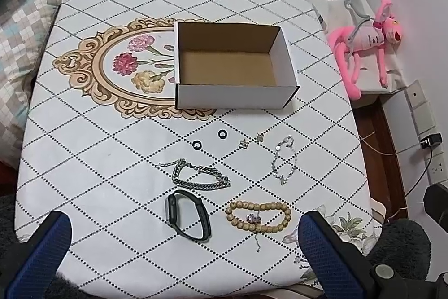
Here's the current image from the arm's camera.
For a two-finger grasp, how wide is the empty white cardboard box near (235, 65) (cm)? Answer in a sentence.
Side to side, the width of the empty white cardboard box near (235, 65) is about 19.4 cm.
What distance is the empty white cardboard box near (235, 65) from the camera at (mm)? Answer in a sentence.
The depth of the empty white cardboard box near (235, 65) is 459 mm.
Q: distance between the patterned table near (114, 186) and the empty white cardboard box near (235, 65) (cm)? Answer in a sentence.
Going straight from the patterned table near (114, 186) to the empty white cardboard box near (235, 65) covers 28.0 cm.
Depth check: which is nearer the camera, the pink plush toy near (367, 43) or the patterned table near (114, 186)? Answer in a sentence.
When the pink plush toy near (367, 43) and the patterned table near (114, 186) are compared by distance to the camera, the closer is the patterned table.
